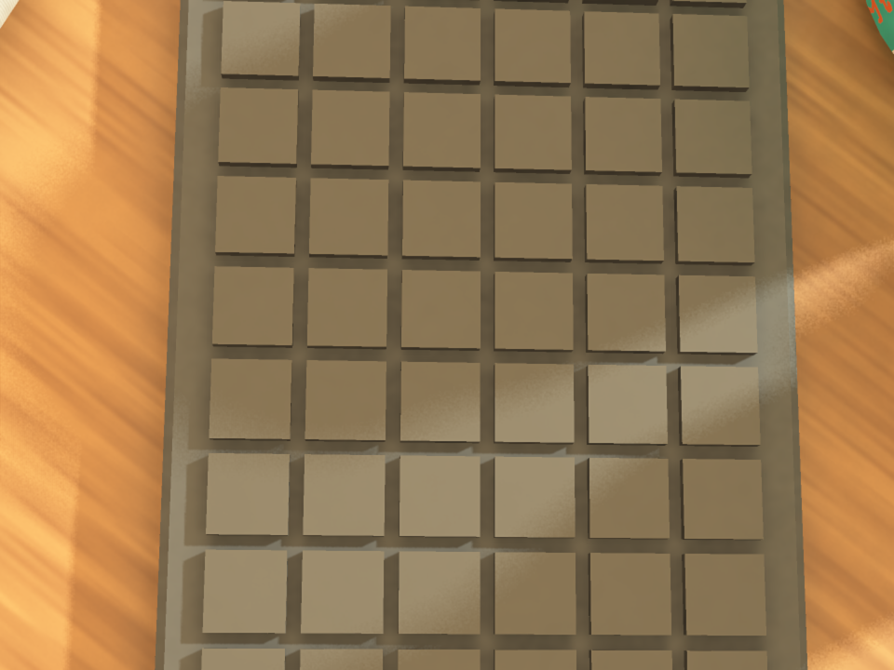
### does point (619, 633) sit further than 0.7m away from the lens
no

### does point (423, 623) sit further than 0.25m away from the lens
yes

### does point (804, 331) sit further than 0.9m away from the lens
no

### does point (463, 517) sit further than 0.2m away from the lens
yes

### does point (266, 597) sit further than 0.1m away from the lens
yes

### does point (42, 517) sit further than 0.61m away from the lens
no

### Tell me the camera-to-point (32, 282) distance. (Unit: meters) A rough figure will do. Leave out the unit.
0.34

